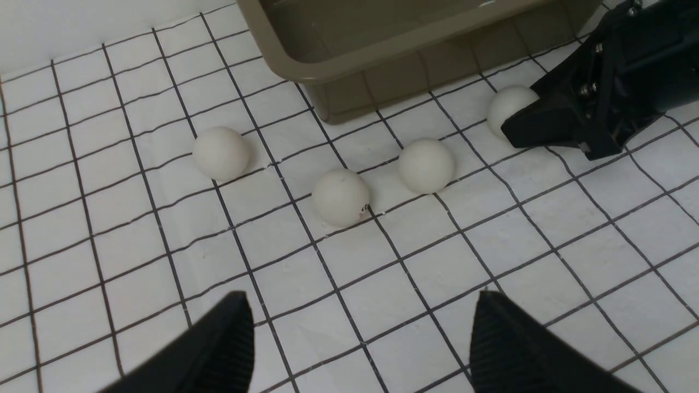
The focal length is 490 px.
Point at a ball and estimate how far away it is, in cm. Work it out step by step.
Position in the image: (426, 160)
Edge pixels: (403, 182), (449, 151)
Span in the image = √((449 - 403)² + (182 - 151)²) = 55 px
Physical span ≈ 3.9 cm
Distance from the camera = focal length · physical span / span in the image = 490 · 3.9 / 55 = 34.7 cm
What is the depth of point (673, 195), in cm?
35.3
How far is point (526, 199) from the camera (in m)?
0.36
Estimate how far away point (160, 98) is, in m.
0.43
